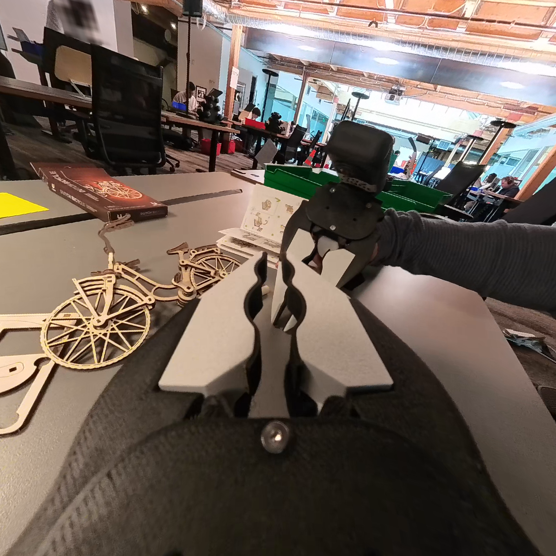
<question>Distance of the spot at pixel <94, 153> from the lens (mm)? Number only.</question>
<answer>1675</answer>
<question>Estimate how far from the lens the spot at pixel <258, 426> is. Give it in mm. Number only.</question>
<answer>52</answer>
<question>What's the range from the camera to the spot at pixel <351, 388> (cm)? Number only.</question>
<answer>6.4</answer>
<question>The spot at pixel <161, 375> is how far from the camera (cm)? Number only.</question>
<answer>6.6</answer>
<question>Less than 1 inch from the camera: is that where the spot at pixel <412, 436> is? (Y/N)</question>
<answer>N</answer>
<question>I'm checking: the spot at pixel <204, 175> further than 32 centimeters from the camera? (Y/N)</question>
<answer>Y</answer>
